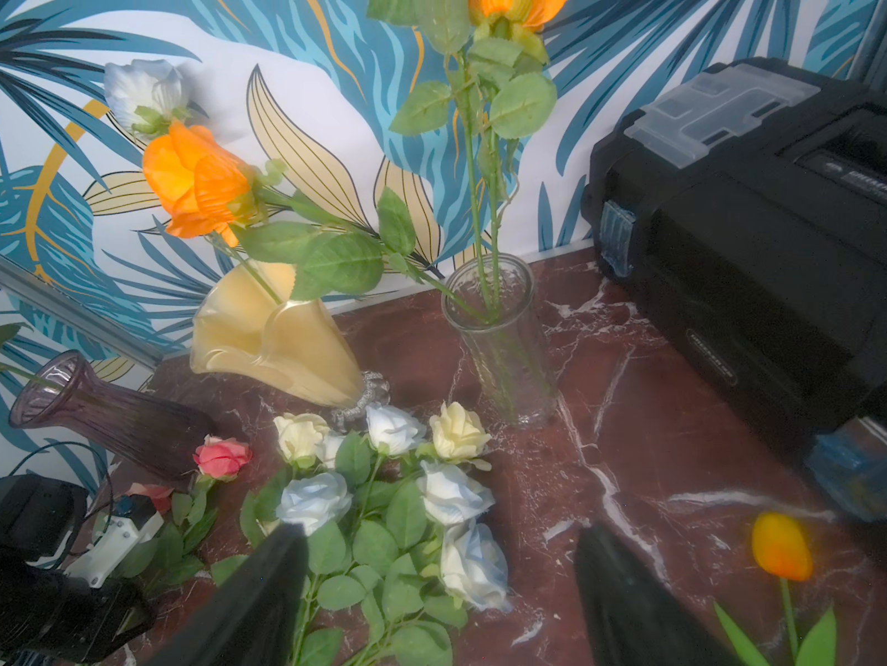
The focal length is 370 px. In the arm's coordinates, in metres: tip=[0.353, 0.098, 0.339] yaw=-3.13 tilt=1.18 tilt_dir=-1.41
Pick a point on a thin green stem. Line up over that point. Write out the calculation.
Thin green stem: at (785, 586)
Where the gripper would land: (565, 628)
Error right in the picture ~ 0.172 m
Error up in the picture ~ 0.023 m
Picture right, in the arm's axes = (cos(yaw), sin(yaw)) = (cos(-3.13), sin(-3.13)) = (-1.000, -0.012)
Picture up, in the arm's axes = (-sin(yaw), cos(yaw)) = (0.012, -1.000)
Move = error right * picture right + error up * picture up = 0.172 * (-1.000, -0.012) + 0.023 * (0.012, -1.000) = (-0.172, -0.025) m
Target = tip + move = (0.353, 0.098) + (-0.172, -0.025) = (0.181, 0.073) m
Distance to move = sqrt((-0.172)**2 + (-0.025)**2) = 0.174 m
Lined up before moving (within 0.02 m)? 0.174 >= 0.02, so no
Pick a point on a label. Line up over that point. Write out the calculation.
Label: at (696, 341)
Where the gripper would land: (565, 628)
Error right in the picture ~ 0.172 m
Error up in the picture ~ 0.206 m
Picture right, in the arm's axes = (cos(yaw), sin(yaw)) = (cos(-3.13), sin(-3.13)) = (-1.000, -0.012)
Picture up, in the arm's axes = (-sin(yaw), cos(yaw)) = (0.012, -1.000)
Move = error right * picture right + error up * picture up = 0.172 * (-1.000, -0.012) + 0.206 * (0.012, -1.000) = (-0.170, -0.208) m
Target = tip + move = (0.353, 0.098) + (-0.170, -0.208) = (0.183, -0.110) m
Distance to move = sqrt((-0.170)**2 + (-0.208)**2) = 0.269 m
Lined up before moving (within 0.02 m)? 0.269 >= 0.02, so no
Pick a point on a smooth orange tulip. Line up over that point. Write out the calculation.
Smooth orange tulip: at (781, 551)
Where the gripper would land: (565, 628)
Error right in the picture ~ 0.173 m
Error up in the picture ~ 0.042 m
Picture right, in the arm's axes = (cos(yaw), sin(yaw)) = (cos(-3.13), sin(-3.13)) = (-1.000, -0.012)
Picture up, in the arm's axes = (-sin(yaw), cos(yaw)) = (0.012, -1.000)
Move = error right * picture right + error up * picture up = 0.173 * (-1.000, -0.012) + 0.042 * (0.012, -1.000) = (-0.172, -0.044) m
Target = tip + move = (0.353, 0.098) + (-0.172, -0.044) = (0.181, 0.054) m
Distance to move = sqrt((-0.172)**2 + (-0.044)**2) = 0.178 m
Lined up before moving (within 0.02 m)? 0.178 >= 0.02, so no
